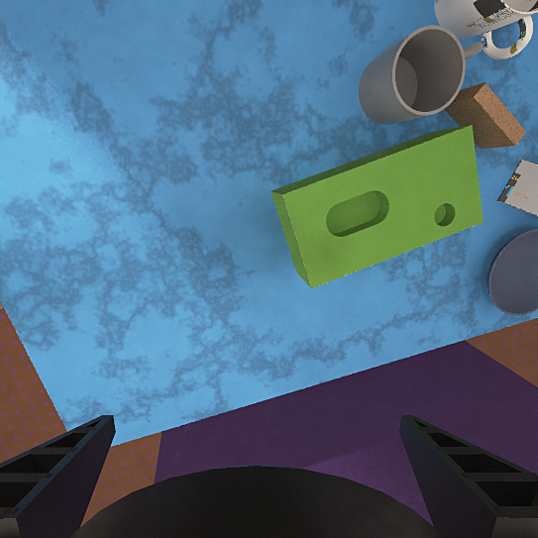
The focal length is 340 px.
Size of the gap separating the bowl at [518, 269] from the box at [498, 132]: 12 cm
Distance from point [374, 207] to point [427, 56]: 16 cm
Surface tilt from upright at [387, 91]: 0°
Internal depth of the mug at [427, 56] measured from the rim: 7 cm
